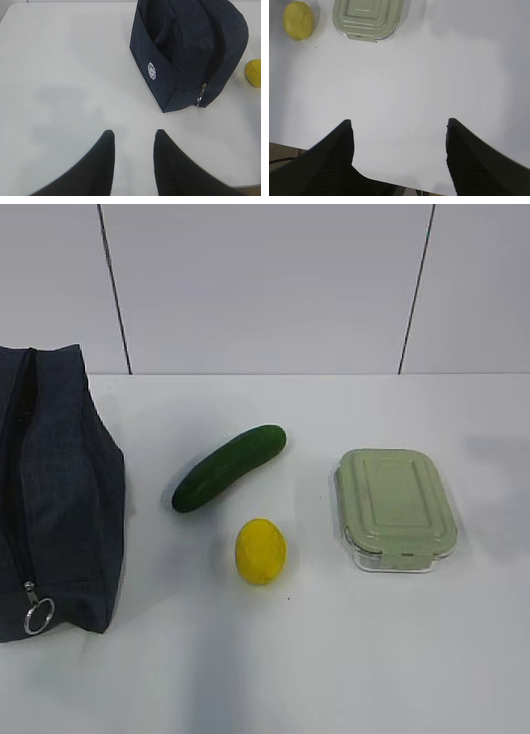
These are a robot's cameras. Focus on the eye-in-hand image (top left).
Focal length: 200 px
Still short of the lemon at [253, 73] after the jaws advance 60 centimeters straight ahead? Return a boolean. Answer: false
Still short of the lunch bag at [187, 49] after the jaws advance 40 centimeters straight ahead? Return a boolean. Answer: false
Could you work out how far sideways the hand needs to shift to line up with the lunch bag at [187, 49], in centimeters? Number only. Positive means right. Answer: 7.0
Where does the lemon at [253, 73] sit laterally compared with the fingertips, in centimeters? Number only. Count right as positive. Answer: 24.4
